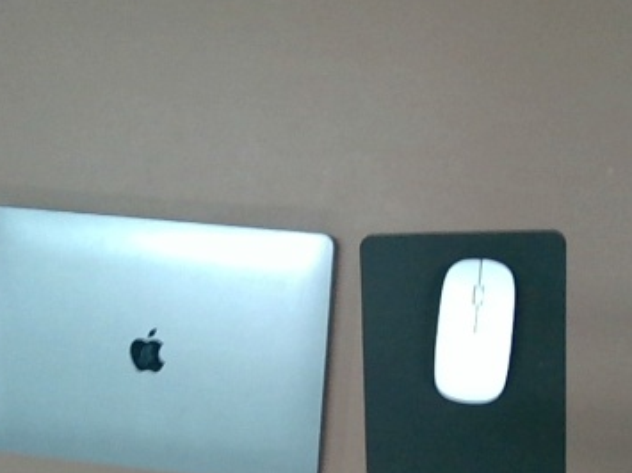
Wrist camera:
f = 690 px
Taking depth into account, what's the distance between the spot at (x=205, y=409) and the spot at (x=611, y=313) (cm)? 34.2 cm
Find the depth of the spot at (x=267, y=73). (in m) 0.583 m
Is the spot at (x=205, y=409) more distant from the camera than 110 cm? Nope
